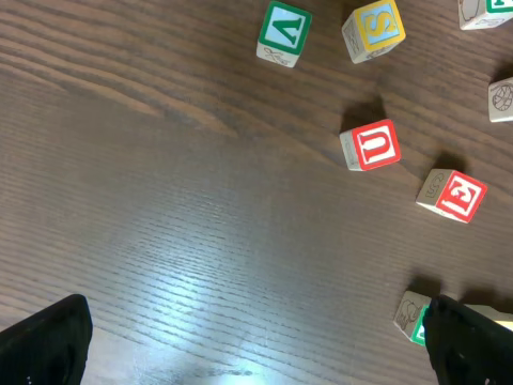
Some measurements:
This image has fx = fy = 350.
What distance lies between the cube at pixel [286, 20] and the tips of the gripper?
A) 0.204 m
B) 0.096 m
A
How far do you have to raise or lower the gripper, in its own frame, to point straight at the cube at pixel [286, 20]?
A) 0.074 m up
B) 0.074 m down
A
